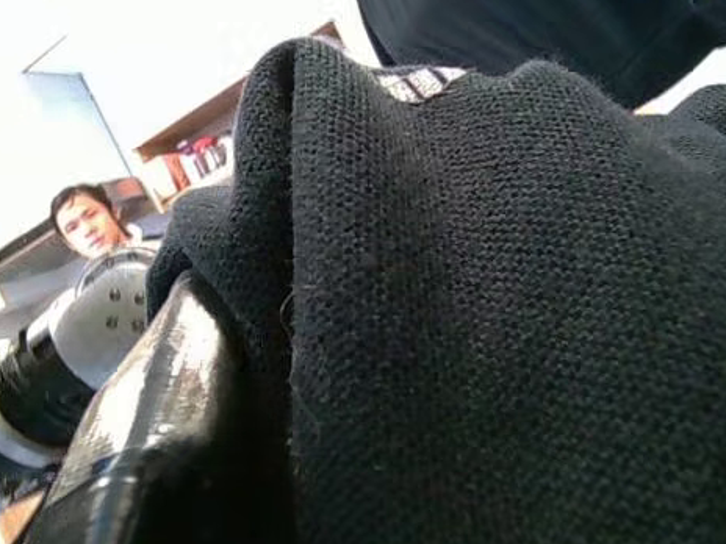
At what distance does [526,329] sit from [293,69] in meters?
0.042

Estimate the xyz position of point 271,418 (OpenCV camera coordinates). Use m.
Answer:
(-0.010, 0.015, 0.068)

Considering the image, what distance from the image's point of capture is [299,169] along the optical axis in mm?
66

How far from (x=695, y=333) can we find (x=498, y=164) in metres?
0.024

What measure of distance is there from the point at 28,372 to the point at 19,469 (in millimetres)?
48

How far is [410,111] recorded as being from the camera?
3.01 inches

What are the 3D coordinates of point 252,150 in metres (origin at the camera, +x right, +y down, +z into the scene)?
(-0.012, -0.014, 0.072)

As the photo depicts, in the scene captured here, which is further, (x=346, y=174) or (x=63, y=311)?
(x=63, y=311)

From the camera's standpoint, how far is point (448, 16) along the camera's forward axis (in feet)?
1.745

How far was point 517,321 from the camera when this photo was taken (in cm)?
6.0

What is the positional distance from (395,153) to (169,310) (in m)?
0.031

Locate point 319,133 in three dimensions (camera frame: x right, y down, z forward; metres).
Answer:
(-0.005, -0.015, 0.068)

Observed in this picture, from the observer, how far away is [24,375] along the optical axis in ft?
0.922

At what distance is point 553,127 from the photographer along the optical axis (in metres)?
0.065

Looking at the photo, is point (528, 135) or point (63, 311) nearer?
point (528, 135)

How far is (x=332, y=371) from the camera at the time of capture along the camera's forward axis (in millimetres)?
58

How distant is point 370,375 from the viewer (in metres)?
0.058

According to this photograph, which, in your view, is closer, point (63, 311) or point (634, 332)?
point (634, 332)

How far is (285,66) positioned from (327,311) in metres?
0.034

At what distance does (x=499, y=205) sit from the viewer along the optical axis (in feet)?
0.206

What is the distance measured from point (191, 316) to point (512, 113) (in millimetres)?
41
